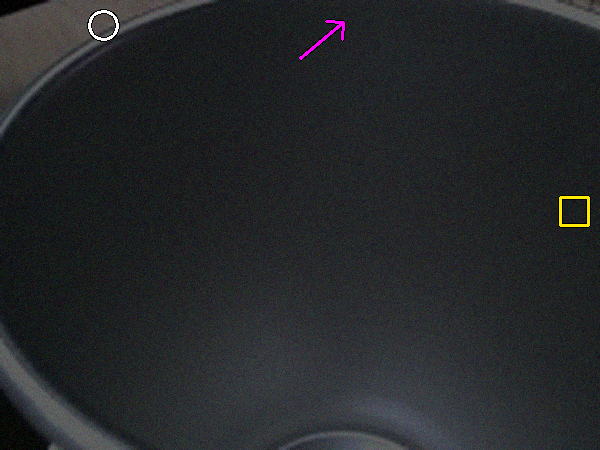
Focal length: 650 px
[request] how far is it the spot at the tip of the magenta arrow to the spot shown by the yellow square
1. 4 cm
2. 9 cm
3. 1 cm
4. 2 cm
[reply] 1.
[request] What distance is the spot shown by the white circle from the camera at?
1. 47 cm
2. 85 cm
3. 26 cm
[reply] 1.
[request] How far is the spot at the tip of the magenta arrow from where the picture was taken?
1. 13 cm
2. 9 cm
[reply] 2.
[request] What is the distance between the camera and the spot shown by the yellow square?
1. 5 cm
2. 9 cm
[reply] 2.
